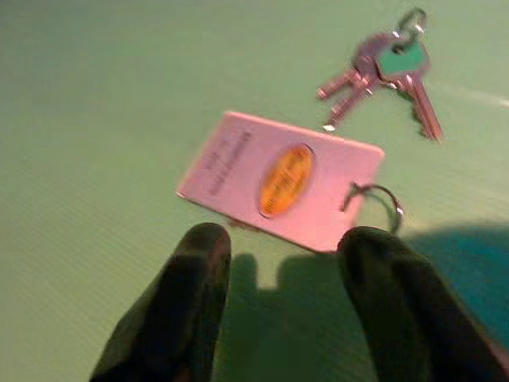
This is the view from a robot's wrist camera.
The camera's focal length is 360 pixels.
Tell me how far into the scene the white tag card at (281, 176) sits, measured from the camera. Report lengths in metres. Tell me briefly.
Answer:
0.149 m.
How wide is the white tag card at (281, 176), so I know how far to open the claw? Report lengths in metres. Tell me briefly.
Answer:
roughly 0.047 m
